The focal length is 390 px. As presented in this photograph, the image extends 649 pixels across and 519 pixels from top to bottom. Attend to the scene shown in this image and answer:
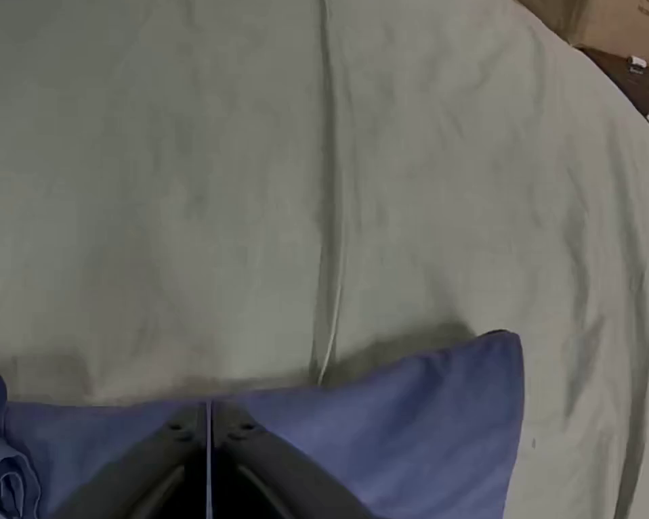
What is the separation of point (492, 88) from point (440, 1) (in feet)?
0.660

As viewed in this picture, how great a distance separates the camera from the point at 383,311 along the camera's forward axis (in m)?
0.221

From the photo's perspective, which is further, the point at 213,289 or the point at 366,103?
the point at 366,103

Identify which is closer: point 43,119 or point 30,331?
point 30,331

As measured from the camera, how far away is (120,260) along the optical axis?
21.4 cm

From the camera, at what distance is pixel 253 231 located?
0.236 meters

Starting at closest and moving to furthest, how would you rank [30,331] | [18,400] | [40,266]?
[18,400]
[30,331]
[40,266]

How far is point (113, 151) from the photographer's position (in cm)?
25.5

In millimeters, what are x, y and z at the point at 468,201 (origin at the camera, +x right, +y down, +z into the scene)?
(105, -39, 269)

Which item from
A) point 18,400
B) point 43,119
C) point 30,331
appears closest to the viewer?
point 18,400

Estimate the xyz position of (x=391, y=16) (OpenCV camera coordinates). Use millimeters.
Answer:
(97, -277, 397)

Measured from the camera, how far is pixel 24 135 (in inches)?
10.12

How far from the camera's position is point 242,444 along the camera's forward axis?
3.03 inches

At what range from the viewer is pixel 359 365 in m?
0.205

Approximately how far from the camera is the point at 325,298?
0.723 feet

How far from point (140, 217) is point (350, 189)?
142mm

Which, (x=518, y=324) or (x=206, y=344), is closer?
(x=206, y=344)

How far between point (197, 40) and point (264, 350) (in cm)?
32.1

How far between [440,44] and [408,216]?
0.807 ft

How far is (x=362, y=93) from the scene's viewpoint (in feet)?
1.028

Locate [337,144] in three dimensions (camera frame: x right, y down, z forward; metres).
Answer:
(0.012, -0.084, 0.279)

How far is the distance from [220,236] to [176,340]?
70 millimetres

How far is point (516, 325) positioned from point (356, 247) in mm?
115
